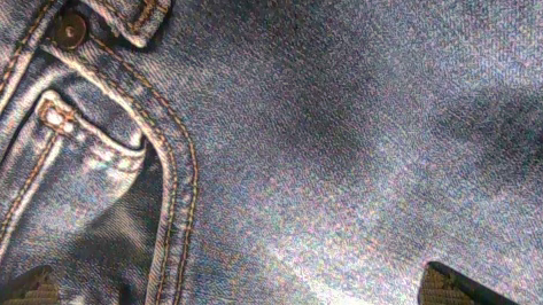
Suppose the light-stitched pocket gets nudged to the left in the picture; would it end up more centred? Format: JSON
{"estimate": "no"}
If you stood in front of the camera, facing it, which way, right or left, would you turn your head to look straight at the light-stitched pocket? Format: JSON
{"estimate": "right"}
